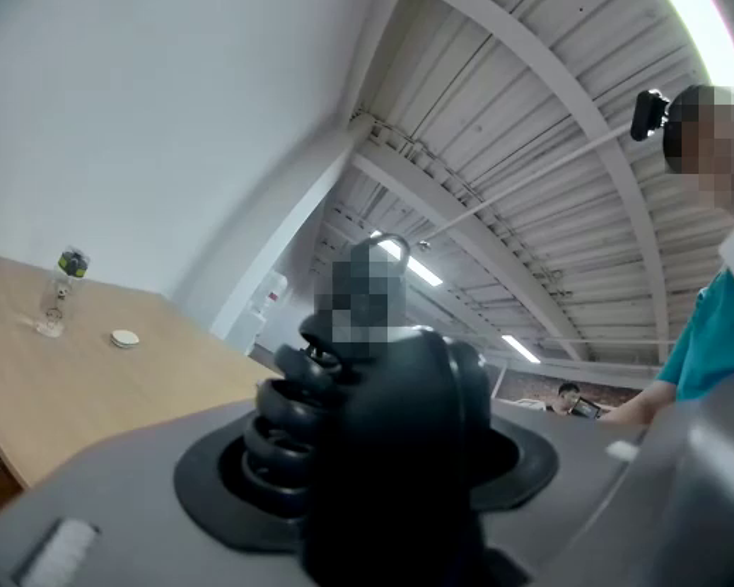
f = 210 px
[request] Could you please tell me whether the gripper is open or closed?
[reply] I can't tell whether the gripper is open or closed, as its jaws aren't clearly visible in this view.
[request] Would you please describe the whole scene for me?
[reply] A dark piece of equipment with a coiled black cable rises from a grey surface in the foreground, with a light wooden table to the left holding a clear bottle-like container and a small round white object. A person in a teal top stands at the right edge, and another person is visible in the background. Overhead is a pale ribbed ceiling with curved beams and bright strip lights.
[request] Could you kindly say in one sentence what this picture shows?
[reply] It shows a tilted indoor view of dark equipment with a coiled cable, beside a wooden table and under a high ribbed ceiling, with people off to the right.
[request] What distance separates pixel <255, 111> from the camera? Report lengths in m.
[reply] 0.69 metres
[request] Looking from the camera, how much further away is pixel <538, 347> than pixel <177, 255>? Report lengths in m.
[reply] 2.63 metres
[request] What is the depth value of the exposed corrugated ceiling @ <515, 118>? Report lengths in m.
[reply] 1.09 metres
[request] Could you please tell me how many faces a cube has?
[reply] Six faces
